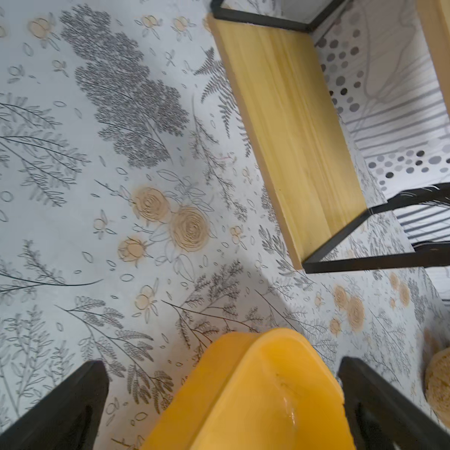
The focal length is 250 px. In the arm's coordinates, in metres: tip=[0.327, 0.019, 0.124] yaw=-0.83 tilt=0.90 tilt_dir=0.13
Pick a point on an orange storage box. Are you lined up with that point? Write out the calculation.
Orange storage box: at (260, 396)
Where the gripper would land if it went straight down: (127, 330)
Offset right in the picture: about 0.126 m
Offset up in the picture: about -0.064 m
Picture right, in the arm's axes = (cos(yaw), sin(yaw)) = (cos(-0.83), sin(-0.83)) = (0.675, -0.738)
Picture up, in the arm's axes = (-sin(yaw), cos(yaw)) = (0.738, 0.675)
Move = offset right * picture right + offset up * picture up = 0.126 * (0.675, -0.738) + (-0.064) * (0.738, 0.675) = (0.038, -0.136) m
New position = tip + move = (0.327, 0.019) + (0.038, -0.136) = (0.365, -0.117) m
Distance to move = sqrt(0.038^2 + (-0.136)^2) = 0.141 m
Lined up (within 0.02 m)? 0.141 >= 0.02, so no
